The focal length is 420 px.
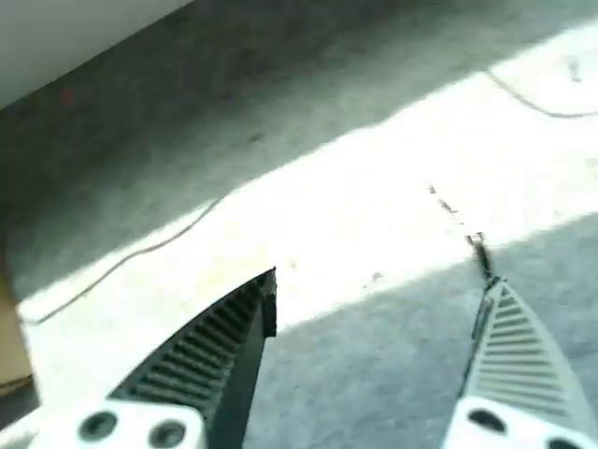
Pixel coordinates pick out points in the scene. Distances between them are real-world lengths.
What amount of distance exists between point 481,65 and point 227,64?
0.505 feet

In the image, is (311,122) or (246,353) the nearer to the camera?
(246,353)

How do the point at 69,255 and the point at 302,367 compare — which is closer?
the point at 302,367

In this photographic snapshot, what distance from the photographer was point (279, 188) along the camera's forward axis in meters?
0.255

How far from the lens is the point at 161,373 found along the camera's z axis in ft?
0.286

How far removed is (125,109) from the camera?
0.947 ft

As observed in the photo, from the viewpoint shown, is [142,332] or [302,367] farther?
[142,332]

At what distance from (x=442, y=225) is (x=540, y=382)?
15.3 centimetres

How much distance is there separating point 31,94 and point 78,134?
0.056 metres

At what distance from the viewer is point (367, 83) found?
25.0cm

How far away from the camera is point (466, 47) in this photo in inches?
9.43

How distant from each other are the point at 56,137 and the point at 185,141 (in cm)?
10.1

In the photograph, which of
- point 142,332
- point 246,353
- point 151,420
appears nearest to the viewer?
point 151,420

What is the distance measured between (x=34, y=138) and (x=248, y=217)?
0.576 ft

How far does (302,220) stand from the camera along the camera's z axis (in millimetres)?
249

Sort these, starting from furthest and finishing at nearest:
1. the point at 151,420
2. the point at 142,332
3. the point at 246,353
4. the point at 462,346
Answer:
the point at 142,332 > the point at 462,346 > the point at 246,353 > the point at 151,420

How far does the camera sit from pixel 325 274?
0.791ft

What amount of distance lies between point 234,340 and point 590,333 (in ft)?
0.631

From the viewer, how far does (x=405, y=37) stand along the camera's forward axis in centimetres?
24.9

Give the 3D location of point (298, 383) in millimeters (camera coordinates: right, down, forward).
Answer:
(0, 89, 237)

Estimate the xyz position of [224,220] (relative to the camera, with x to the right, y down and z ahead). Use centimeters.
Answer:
(-4.6, -0.3, 26.1)

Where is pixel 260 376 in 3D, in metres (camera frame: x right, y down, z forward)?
(-0.022, 0.087, 0.242)

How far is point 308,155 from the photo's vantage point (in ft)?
0.831
